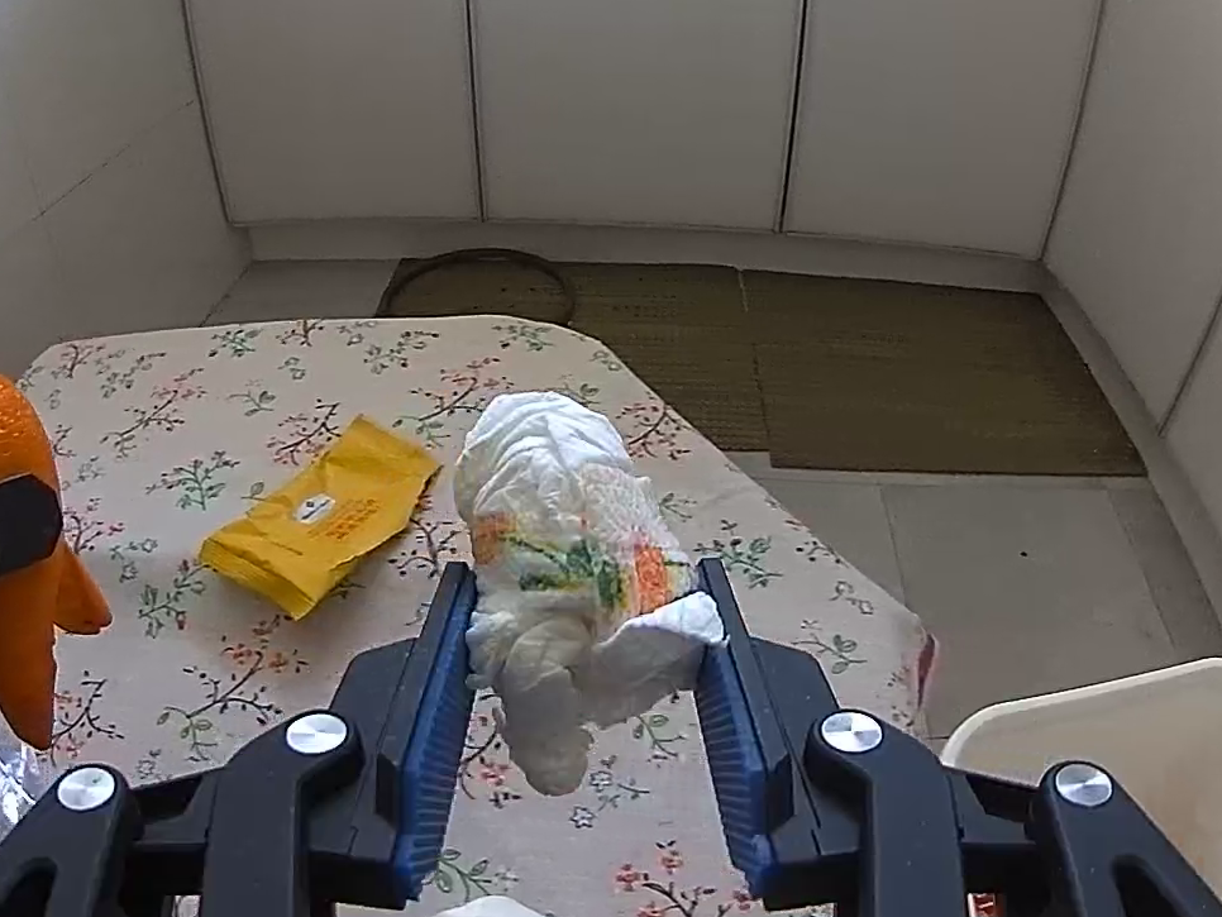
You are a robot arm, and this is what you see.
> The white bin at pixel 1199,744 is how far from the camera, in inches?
Approx. 11.7 in
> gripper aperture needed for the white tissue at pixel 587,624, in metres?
Approx. 0.031 m
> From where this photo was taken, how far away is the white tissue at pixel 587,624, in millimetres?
Approx. 99 mm
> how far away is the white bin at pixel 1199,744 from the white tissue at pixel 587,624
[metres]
Approx. 0.427 m
